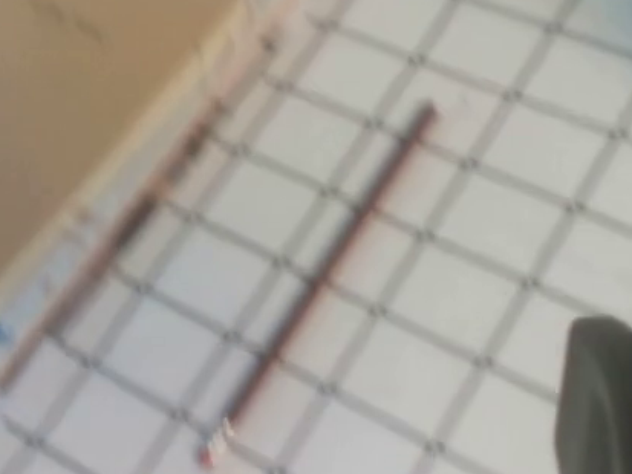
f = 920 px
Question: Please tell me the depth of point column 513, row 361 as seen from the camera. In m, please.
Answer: 0.370 m.

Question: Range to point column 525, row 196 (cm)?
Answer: 39.6 cm.

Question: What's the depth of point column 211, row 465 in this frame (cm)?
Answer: 37.2 cm.

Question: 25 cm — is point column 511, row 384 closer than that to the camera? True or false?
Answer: False.

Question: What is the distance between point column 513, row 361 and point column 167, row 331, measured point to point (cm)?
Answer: 14.4 cm.

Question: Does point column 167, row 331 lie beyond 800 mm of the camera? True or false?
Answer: False.

